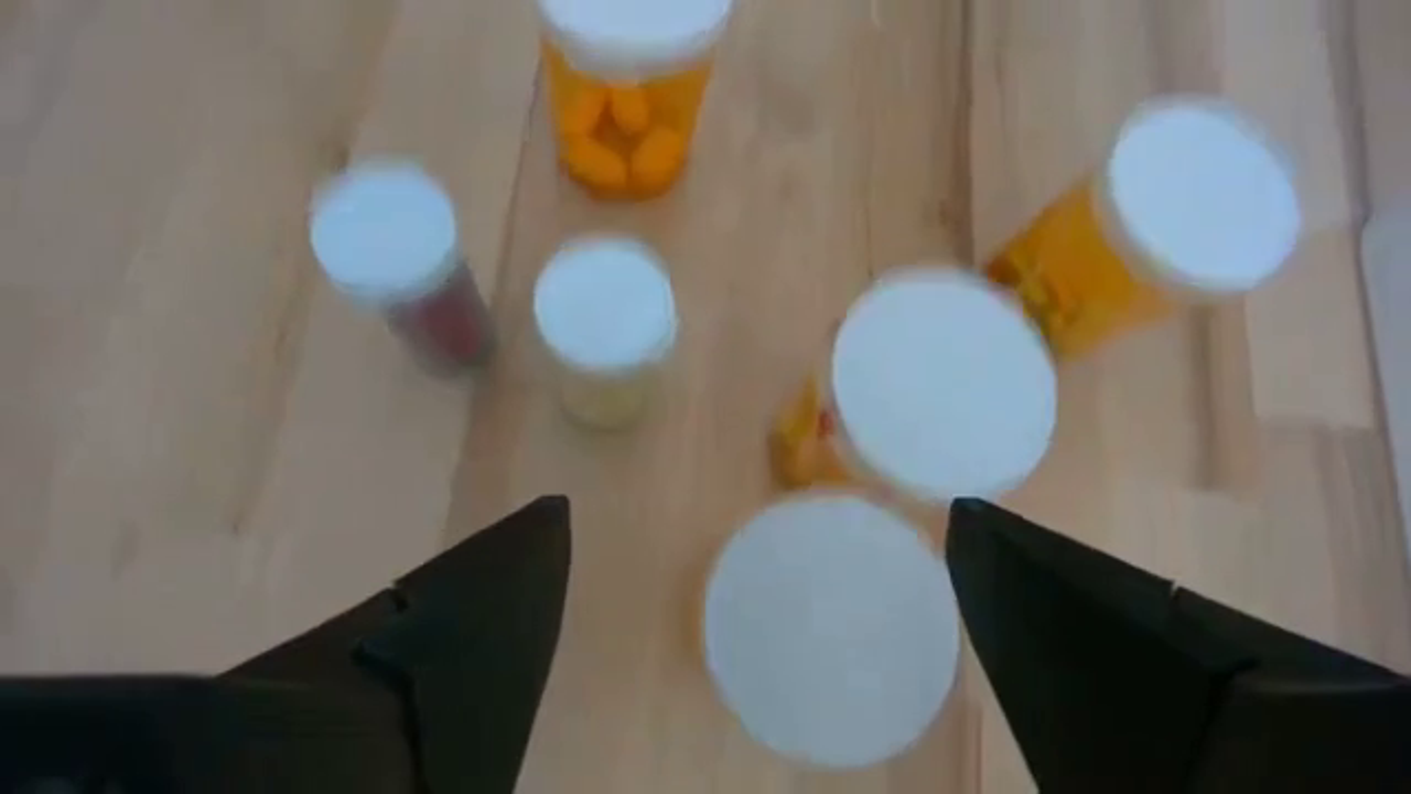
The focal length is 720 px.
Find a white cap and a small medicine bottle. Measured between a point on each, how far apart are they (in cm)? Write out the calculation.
White cap: pixel (1198, 201), depth ≈ 15.5 cm
Small medicine bottle: pixel (384, 212), depth ≈ 13.6 cm
Difference across the image ≈ 16.9 cm
Depth difference = 15.5 − 13.6 = 1.9 cm
Straight-line distance = √(difference across the image² + depth difference²) = √(16.9² + 1.9²) = 17.0 cm
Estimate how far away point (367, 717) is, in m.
0.052
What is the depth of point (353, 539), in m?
0.176
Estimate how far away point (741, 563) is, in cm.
12.3
